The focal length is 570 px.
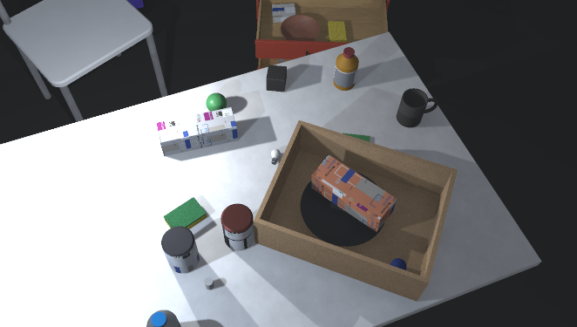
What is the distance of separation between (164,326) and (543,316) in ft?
4.92

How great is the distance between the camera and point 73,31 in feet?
6.97

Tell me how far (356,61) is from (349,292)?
626 mm

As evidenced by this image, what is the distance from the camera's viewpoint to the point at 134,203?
1.43m

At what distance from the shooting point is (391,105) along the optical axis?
1.61 m

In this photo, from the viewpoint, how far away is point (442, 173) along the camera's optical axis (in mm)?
1380

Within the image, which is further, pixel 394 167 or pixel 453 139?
pixel 453 139

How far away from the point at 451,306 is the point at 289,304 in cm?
98.9

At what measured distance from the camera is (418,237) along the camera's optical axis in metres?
1.40

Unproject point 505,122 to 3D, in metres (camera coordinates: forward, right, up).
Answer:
(2.514, 0.948, 0.179)

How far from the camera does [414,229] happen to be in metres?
1.41

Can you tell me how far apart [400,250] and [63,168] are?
2.913 ft

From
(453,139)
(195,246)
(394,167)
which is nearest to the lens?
(195,246)

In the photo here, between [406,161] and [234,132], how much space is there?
1.472ft

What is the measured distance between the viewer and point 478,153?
242.6 cm

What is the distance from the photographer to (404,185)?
1472mm

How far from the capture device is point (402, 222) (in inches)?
55.75

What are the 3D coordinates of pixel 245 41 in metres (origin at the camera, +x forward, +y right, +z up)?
(2.735, -0.208, 0.588)

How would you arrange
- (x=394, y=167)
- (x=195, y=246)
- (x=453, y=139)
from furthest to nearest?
(x=453, y=139), (x=394, y=167), (x=195, y=246)

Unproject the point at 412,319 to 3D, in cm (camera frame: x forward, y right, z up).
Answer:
(205.1, 44.3, -55.6)

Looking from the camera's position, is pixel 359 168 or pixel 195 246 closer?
pixel 195 246

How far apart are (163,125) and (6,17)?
107.2 cm
